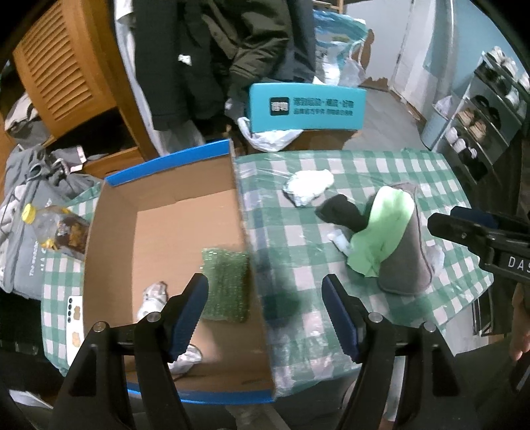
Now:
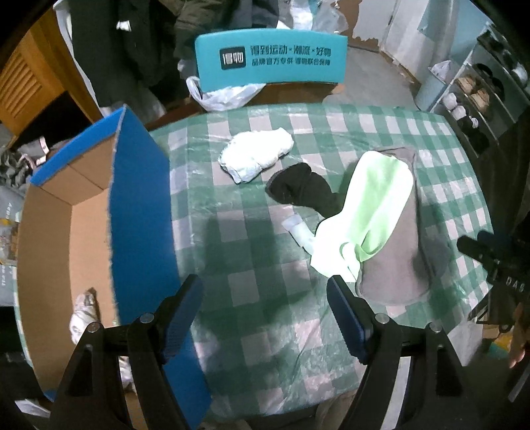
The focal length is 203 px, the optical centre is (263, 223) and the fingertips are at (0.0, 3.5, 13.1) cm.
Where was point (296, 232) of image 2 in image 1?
[338, 241]
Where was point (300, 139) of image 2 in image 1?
[336, 177]
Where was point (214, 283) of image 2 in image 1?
[284, 274]
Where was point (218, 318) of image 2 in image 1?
[286, 299]
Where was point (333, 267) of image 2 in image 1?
[362, 266]
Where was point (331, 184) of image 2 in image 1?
[359, 209]
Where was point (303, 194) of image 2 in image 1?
[343, 215]
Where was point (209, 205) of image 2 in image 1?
[278, 220]
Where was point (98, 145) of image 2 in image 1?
[195, 163]
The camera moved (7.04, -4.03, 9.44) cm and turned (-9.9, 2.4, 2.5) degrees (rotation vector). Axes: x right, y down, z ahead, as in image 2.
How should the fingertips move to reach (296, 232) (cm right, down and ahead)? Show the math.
Same point in image 1: (338, 241)
Lens distortion: too large to triangulate
Depth by eye ≈ 22.1 cm
Right of the camera = (x − centre x) × depth ÷ focal length = (296 − 263) × 22.1 ÷ 203 = 3.6 cm
Down from the camera = (y − centre y) × depth ÷ focal length = (232 − 223) × 22.1 ÷ 203 = 1.0 cm
Offset = (right, down, depth) − fingertips = (3.6, 1.0, 22.1) − (0.0, 3.5, 13.1) = (3.6, -2.5, 9.0) cm
Between the fingers? no
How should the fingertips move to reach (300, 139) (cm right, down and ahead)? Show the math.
Same point in image 1: (336, 177)
Lens distortion: too large to triangulate
Depth by eye ≈ 26.8 cm
Right of the camera ≈ 5.2 cm
Down from the camera ≈ -12.0 cm
Offset = (right, down, depth) − fingertips = (5.2, -12.0, 26.8) − (0.0, 3.5, 13.1) = (5.2, -15.5, 13.7) cm
Between the fingers? no
